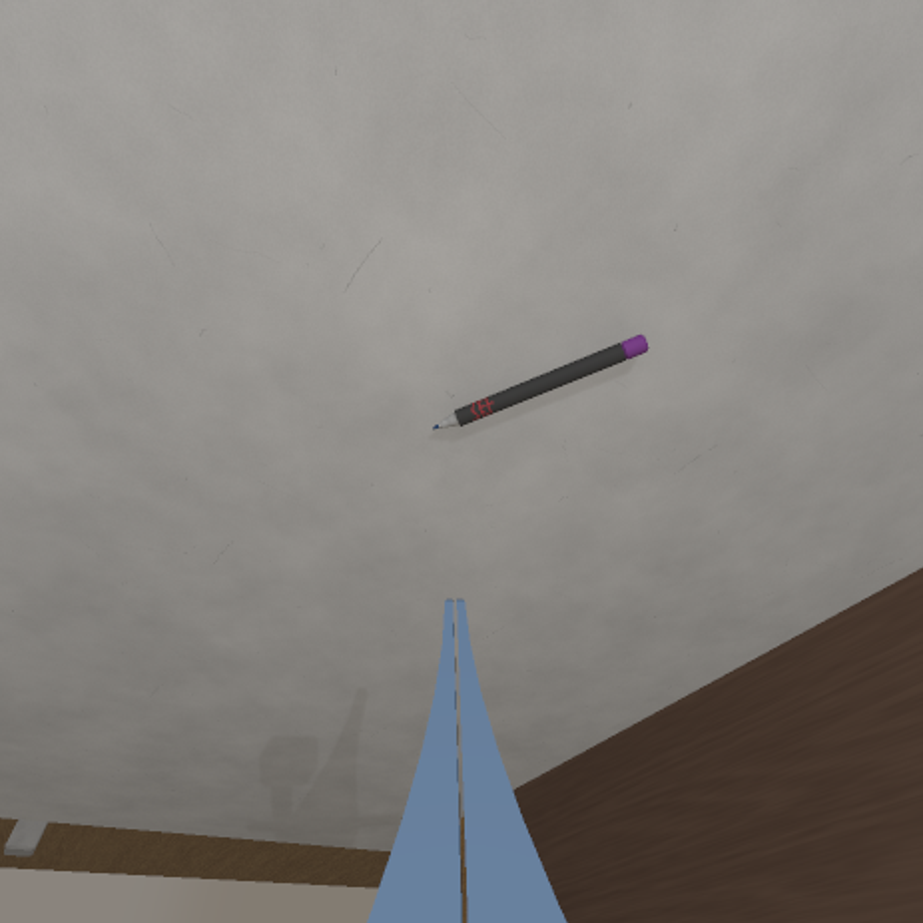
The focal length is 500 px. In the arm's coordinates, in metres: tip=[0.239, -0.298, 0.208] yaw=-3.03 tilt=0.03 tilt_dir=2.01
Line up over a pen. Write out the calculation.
Pen: pixel (547, 381)
Going straight down, the gripper lands at: (445, 390)
Error right in the image ≈ 0.044 m
Error up in the image ≈ 0.007 m
Image right, in the arm's axes = (cos(yaw), sin(yaw)) = (cos(-3.03), sin(-3.03)) = (-0.994, -0.111)
Image up, in the arm's axes = (-sin(yaw), cos(yaw)) = (0.111, -0.994)
Move = error right × image right + error up × image up = 0.044 × (-0.994, -0.111) + 0.007 × (0.111, -0.994) = (-0.043, -0.012) m
Goal = tip + move = (0.239, -0.298) + (-0.043, -0.012) = (0.196, -0.310) m
Distance to move = √((-0.043)² + (-0.012)²) = 0.045 m
Lined up already (within 0.02 m)? 0.045 ≥ 0.02, so no
